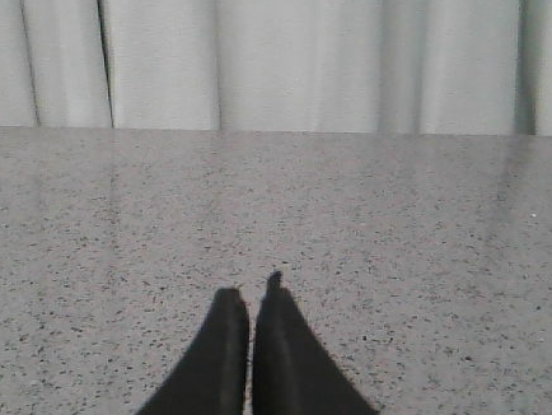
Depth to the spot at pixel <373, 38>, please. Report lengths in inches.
~23.0 in
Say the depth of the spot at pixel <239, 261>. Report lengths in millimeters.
~366 mm
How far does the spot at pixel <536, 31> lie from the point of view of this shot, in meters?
~0.612 m
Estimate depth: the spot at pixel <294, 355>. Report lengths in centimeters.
~8.9 cm
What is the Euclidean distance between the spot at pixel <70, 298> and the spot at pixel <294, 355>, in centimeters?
~26.0 cm
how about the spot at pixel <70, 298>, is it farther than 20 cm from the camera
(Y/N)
Y
